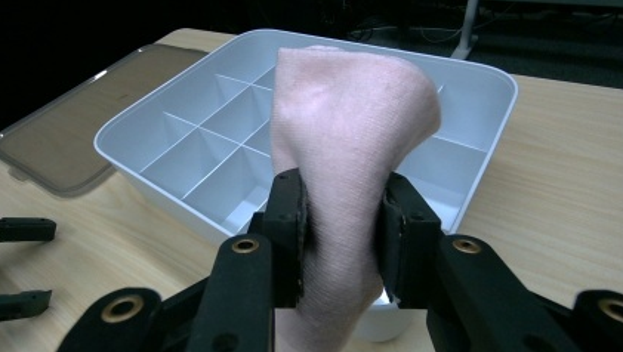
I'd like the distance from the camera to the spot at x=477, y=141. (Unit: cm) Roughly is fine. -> Measured from the camera, the spot at x=477, y=141 is 30 cm away.
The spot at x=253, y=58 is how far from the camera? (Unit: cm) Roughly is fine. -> In camera coordinates, the spot at x=253, y=58 has a depth of 40 cm.
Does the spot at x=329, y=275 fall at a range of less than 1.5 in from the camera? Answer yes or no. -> no
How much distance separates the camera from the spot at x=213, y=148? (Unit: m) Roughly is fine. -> The spot at x=213, y=148 is at a depth of 0.32 m.
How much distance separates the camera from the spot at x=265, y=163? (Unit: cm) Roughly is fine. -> The spot at x=265, y=163 lies at roughly 28 cm from the camera.
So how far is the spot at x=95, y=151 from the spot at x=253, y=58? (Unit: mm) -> As the crow flies, the spot at x=95, y=151 to the spot at x=253, y=58 is 231 mm.
